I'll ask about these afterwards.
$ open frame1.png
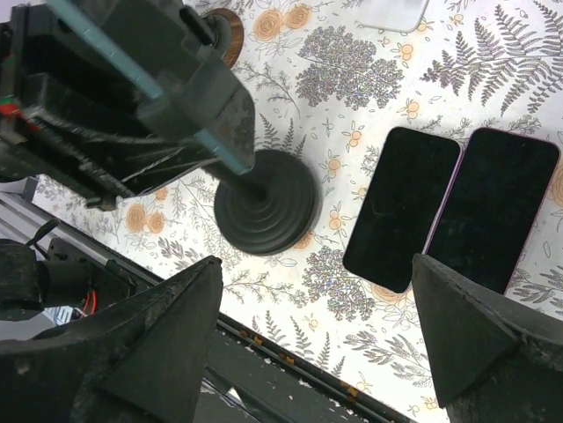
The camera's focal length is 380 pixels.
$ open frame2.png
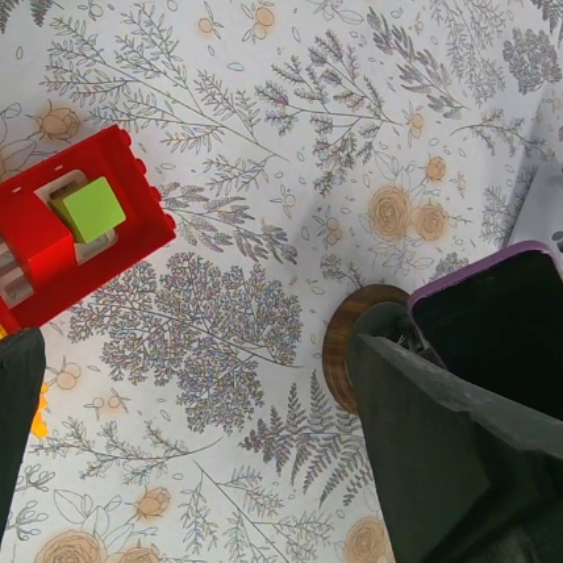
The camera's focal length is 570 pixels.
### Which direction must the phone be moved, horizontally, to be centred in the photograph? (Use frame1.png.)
Left.

